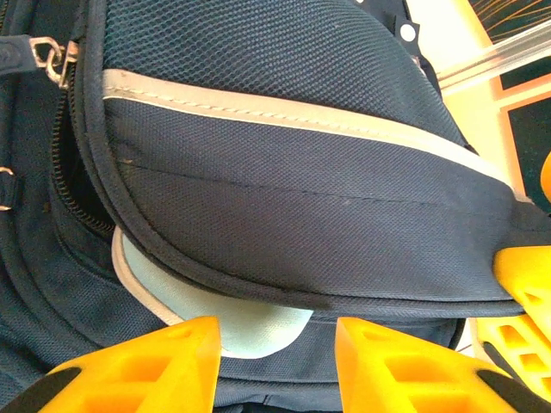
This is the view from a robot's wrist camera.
which is nearer, the spot at pixel (111, 179) or the spot at pixel (459, 30)
Tell me briefly. Answer: The closer one is the spot at pixel (111, 179).
The spot at pixel (493, 282) further away than the spot at pixel (295, 273)? Answer: yep
how far away is the spot at pixel (267, 325) from the camera in this shot
Tell me briefly. Answer: Estimated at 110mm.
Measure the straight-line distance from the spot at pixel (493, 282) to the spot at pixel (527, 341). Tell me briefly. Answer: Around 29mm, point to point.
How much further from the camera does the spot at pixel (527, 341) appear to be than the spot at pixel (244, 254)? Tell me briefly. Answer: Roughly 36mm farther from the camera.
